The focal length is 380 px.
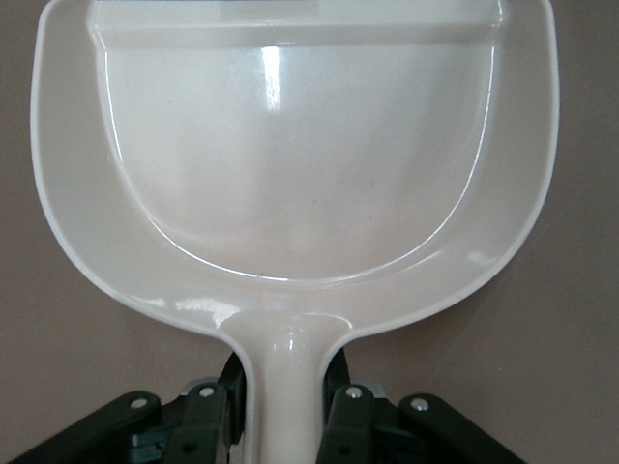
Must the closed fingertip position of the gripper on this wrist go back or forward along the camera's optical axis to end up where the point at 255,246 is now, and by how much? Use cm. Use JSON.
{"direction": "forward", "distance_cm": 2.9}

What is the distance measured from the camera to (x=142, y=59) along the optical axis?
19.6cm

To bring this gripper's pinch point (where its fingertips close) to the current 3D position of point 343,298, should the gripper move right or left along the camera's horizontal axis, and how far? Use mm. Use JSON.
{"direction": "right", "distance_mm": 24}

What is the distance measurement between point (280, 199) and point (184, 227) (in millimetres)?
52

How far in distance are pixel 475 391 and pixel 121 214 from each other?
0.202m

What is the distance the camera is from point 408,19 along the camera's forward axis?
0.621 feet

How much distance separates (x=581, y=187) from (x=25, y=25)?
312 mm

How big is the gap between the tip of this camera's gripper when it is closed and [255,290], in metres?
0.043

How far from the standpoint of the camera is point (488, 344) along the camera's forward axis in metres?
0.194

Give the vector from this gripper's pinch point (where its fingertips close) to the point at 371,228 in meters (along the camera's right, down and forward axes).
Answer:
(0.040, -0.066, 0.027)

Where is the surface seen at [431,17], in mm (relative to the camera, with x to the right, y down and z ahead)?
(61, -111, 189)

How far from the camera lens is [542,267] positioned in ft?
0.636

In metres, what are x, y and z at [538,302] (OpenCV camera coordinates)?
(0.117, 0.034, 0.194)

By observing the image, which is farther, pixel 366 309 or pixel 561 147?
pixel 561 147

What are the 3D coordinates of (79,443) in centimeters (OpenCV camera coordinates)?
(-5.8, 5.2, 9.3)

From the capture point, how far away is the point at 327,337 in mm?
141

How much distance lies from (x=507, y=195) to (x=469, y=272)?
45mm

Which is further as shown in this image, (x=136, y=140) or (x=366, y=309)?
(x=136, y=140)

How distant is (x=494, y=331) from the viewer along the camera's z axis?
7.64 inches

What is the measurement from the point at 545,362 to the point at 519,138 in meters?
0.115

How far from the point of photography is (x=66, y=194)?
16.0cm

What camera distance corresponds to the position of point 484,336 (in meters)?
0.194

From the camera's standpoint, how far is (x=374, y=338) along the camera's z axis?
19.6 centimetres

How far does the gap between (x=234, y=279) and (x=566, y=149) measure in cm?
18.4
